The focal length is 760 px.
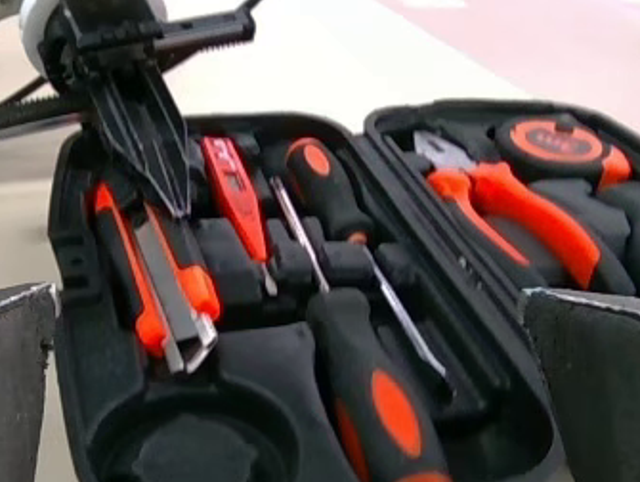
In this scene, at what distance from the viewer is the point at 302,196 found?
34.0 centimetres

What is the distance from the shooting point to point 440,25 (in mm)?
655

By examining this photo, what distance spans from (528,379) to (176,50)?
0.195 metres

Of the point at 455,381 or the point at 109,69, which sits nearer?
the point at 455,381

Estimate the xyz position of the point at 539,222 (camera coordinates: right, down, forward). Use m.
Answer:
(0.092, -0.008, 0.330)

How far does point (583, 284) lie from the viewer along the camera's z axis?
303 mm

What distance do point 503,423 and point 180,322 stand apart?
107mm

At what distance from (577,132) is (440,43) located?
0.751 ft

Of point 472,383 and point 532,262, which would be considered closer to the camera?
point 472,383

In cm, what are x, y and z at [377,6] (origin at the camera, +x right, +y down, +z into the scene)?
(5.0, -20.8, 69.3)

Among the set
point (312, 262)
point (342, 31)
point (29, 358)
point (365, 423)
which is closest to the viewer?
point (29, 358)

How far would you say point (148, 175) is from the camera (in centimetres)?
29.1

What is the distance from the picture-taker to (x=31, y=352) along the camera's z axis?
0.089 metres

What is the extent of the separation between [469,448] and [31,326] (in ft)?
0.571

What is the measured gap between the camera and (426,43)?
0.610 metres

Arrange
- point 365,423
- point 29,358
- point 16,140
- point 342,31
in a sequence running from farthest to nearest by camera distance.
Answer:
point 342,31, point 16,140, point 365,423, point 29,358

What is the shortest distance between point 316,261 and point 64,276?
3.74 inches

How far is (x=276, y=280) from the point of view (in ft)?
0.924

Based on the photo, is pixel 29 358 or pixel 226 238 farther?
pixel 226 238

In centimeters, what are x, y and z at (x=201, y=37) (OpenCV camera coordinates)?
(-5.0, -8.7, 32.3)

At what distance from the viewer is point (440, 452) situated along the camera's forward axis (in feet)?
0.706

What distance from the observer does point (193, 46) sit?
0.325 meters

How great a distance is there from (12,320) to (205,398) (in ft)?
0.502
